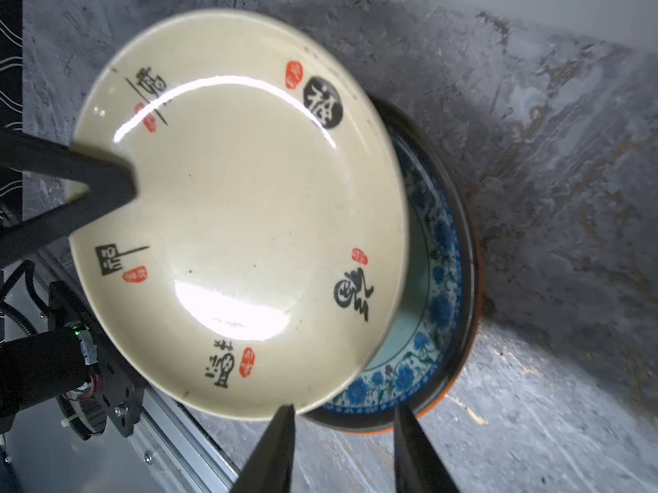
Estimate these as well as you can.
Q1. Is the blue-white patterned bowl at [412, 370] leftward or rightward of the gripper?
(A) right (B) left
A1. A

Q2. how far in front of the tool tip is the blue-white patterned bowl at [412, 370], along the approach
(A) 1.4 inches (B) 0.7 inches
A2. A

